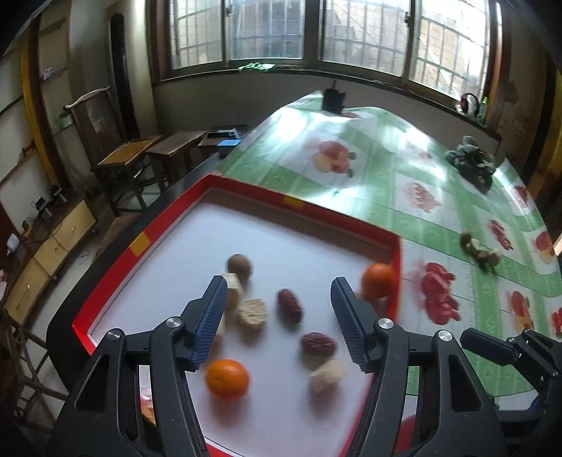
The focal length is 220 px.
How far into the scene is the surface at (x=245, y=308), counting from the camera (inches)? 6.5 in.
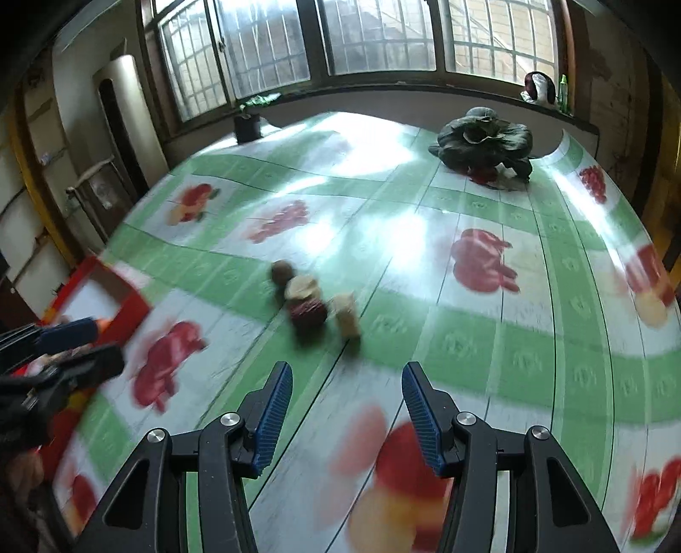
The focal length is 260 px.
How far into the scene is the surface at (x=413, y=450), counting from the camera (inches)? 4.7 in.
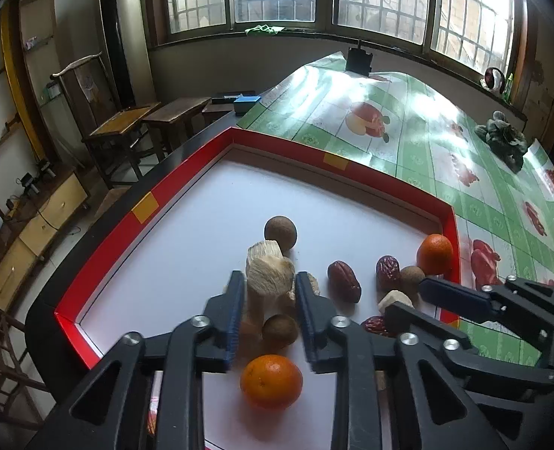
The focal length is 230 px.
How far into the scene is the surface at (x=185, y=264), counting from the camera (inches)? 6.6 in.
